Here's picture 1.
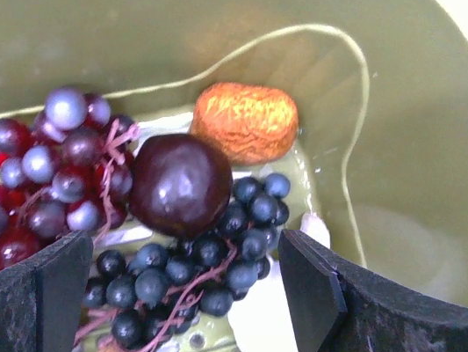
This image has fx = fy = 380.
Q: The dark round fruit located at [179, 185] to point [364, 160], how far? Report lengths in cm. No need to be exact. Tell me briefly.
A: 10 centimetres
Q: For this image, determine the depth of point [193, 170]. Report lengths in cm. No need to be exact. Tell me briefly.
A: 20 centimetres from the camera.
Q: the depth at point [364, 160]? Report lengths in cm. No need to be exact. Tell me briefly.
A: About 22 centimetres.
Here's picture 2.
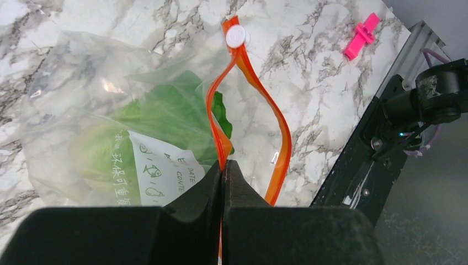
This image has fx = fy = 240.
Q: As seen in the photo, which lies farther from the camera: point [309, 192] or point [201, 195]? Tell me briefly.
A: Looks like point [309, 192].
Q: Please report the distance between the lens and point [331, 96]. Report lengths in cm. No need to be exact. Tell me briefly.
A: 45 centimetres from the camera.
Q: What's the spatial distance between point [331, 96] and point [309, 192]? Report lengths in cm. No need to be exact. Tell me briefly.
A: About 19 centimetres, straight-line.
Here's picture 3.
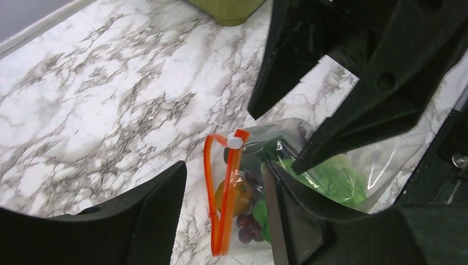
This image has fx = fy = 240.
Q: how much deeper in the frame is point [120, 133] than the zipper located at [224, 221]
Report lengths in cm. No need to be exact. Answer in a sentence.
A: Point [120, 133] sits 18 centimetres further back.
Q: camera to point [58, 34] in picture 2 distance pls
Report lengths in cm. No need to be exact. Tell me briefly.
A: Maybe 31 centimetres.
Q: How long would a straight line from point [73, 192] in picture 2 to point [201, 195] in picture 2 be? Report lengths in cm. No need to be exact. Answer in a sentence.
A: I'd say 27 centimetres.
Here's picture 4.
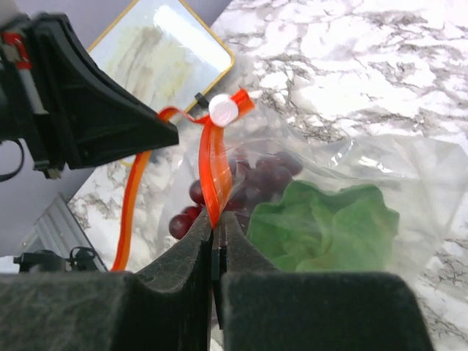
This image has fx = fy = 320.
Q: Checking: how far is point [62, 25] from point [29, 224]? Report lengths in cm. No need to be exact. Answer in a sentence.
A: I get 66 centimetres.
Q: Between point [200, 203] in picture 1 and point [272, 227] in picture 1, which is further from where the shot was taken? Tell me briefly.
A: point [272, 227] in picture 1
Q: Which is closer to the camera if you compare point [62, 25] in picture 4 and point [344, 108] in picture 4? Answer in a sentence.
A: Point [62, 25] in picture 4 is closest.
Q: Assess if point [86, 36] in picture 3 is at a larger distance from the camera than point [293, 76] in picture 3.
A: yes
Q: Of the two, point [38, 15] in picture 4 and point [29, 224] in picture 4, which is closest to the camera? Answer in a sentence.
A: Point [38, 15] in picture 4 is closest.
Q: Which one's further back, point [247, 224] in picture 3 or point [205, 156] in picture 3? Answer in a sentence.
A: Point [205, 156] in picture 3 is further.
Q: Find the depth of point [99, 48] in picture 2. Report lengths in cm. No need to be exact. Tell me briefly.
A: Depth: 33 centimetres.
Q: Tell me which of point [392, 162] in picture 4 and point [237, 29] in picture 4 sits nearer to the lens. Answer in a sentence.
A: Point [392, 162] in picture 4 sits closer.
